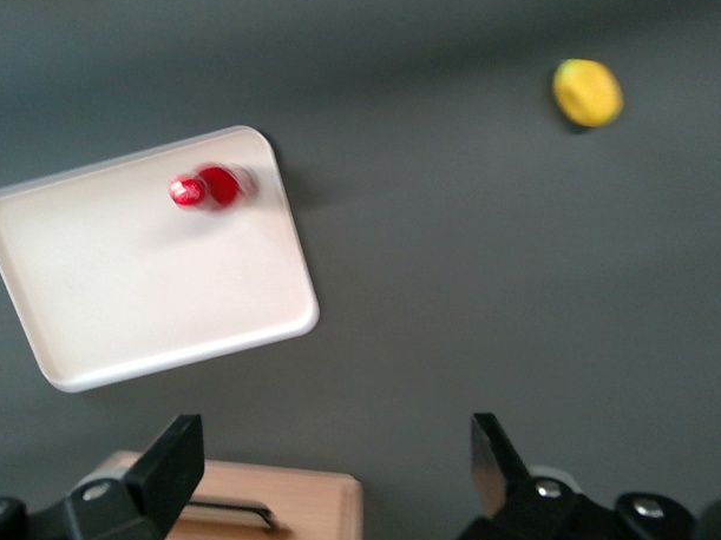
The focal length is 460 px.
- Give the depth of the surface at (148,48) relative to the camera. (in inches) Answer in JSON.
- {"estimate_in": 20.9}
- Estimate depth: the surface at (598,320). (in inches) Answer in JSON.
- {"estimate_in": 24.4}
- Would you say the surface at (330,295) lies more than 58 inches from where the camera is? Answer in JSON.
- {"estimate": false}
- Along the viewing direction, how far away is the surface at (355,254)? (in inches) Answer in JSON.
- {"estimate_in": 23.2}
